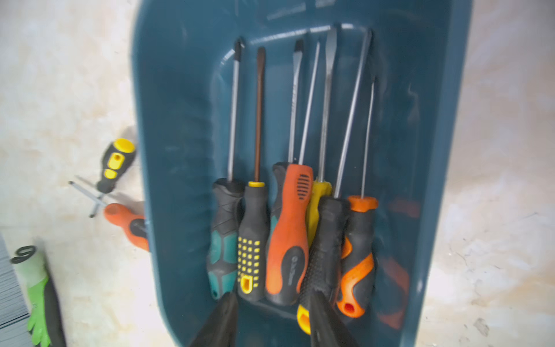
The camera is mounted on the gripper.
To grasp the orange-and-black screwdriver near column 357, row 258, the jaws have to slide right.
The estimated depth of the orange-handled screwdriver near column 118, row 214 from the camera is 23.7 centimetres.
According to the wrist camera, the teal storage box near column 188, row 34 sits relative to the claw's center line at 11.2 centimetres up.
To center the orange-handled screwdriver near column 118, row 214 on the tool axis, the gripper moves 19.1 centimetres left and 5.0 centimetres down.
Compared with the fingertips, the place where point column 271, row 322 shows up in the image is lower.
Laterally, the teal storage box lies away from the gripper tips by 5.7 centimetres left.
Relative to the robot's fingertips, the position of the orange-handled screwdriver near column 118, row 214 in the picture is higher.
